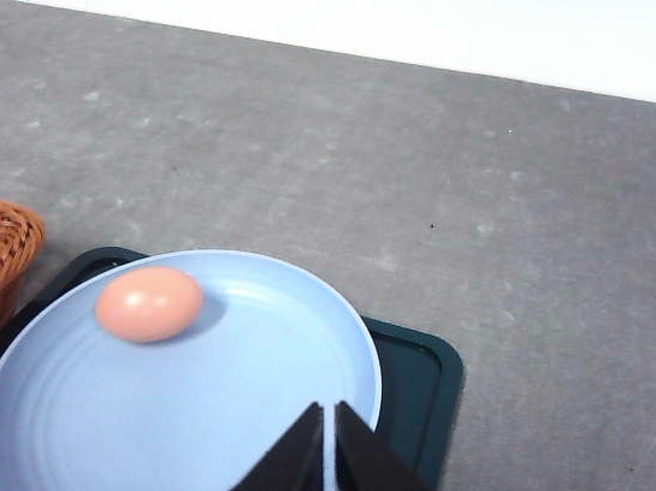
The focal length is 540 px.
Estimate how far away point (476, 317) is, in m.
0.35
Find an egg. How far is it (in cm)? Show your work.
Location: (149, 303)
Edge pixels: (96, 304), (202, 304)
Span in pixels = 202 − 96 = 106 px
Physical span ≈ 5.6 cm
Depth = focal length × physical span ÷ span in pixels = 540 × 5.6 ÷ 106 = 28.5 cm
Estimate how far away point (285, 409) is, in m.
0.29
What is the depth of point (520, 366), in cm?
32.9
